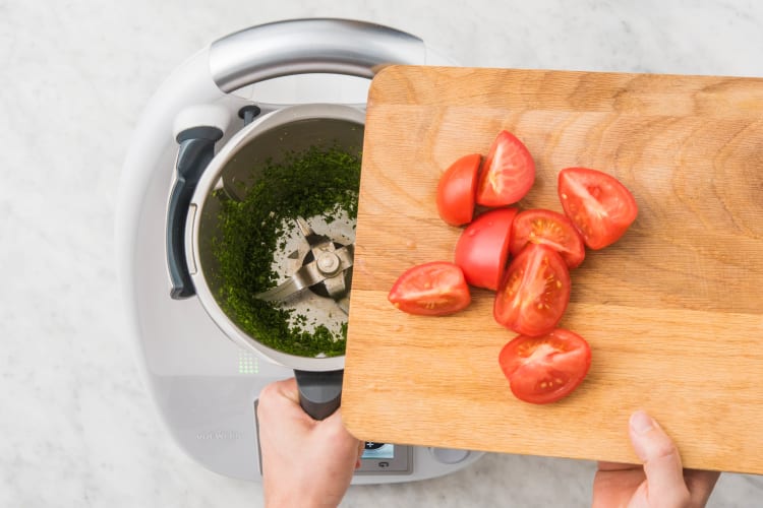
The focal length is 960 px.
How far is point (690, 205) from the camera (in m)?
0.59
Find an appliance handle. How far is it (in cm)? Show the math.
Location: (309, 51)
Edge pixels: (210, 59), (423, 43)
Size in the image = sqrt((423 - 210)^2 + (59 - 43)^2) = 214 px
True size ≈ 14.0 cm
Depth = focal length * true size / size in the image = 960 * 14.0 / 214 = 62.8 cm
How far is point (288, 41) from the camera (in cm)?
62.1
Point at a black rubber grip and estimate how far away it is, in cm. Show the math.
Location: (181, 199)
Edge pixels: (173, 297), (197, 128)
Size in the image = sqrt((197 - 173)^2 + (297 - 128)^2) = 171 px
True size ≈ 11.6 cm
Depth = focal length * true size / size in the image = 960 * 11.6 / 171 = 65.1 cm
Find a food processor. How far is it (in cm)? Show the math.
Location: (185, 213)
Edge pixels: (234, 473), (262, 26)
Size in the image = sqrt((262 - 234)^2 + (473 - 26)^2) = 448 px
True size ≈ 32.1 cm
Depth = focal length * true size / size in the image = 960 * 32.1 / 448 = 68.8 cm
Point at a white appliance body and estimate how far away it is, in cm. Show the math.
Location: (184, 328)
Edge pixels: (196, 56), (245, 479)
Size in the image = sqrt((245 - 196)^2 + (479 - 56)^2) = 426 px
True size ≈ 31.9 cm
Depth = focal length * true size / size in the image = 960 * 31.9 / 426 = 71.9 cm
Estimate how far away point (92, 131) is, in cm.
90.1
